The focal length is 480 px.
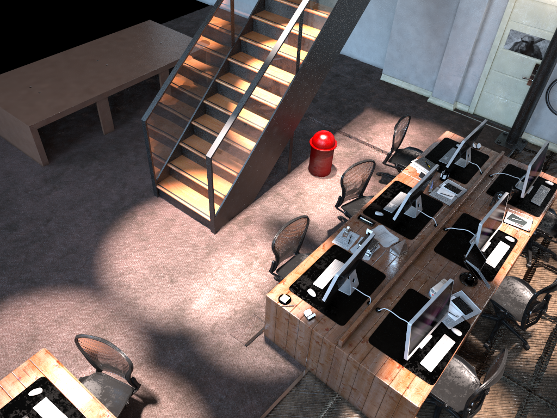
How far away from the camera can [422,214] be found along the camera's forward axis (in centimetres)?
585

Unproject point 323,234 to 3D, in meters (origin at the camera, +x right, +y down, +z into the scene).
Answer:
(0.62, 0.35, 6.55)

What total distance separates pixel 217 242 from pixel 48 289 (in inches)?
82.3

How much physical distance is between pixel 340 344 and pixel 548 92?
5837 millimetres

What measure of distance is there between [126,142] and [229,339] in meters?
4.06

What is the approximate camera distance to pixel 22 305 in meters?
5.51

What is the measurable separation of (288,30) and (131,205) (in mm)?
3189

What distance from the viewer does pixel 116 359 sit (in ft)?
13.6

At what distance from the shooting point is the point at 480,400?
4491 mm

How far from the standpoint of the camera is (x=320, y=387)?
16.3ft

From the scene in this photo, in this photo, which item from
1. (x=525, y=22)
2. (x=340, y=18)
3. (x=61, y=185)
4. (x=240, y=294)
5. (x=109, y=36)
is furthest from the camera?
(x=109, y=36)

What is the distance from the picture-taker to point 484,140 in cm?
840

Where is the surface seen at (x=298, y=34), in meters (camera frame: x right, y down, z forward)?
(0.25, -2.14, 5.93)

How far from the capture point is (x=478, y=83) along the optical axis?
865cm

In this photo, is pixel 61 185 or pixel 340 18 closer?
pixel 340 18

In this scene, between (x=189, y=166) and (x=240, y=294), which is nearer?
(x=240, y=294)

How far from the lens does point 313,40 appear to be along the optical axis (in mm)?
6256

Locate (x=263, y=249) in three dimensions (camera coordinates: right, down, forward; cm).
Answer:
(-20, 52, 631)

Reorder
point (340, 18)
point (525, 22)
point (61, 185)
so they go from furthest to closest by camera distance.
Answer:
point (525, 22), point (61, 185), point (340, 18)

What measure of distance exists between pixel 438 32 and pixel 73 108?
634 cm

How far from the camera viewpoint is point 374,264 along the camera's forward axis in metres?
5.25

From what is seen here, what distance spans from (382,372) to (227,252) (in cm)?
265
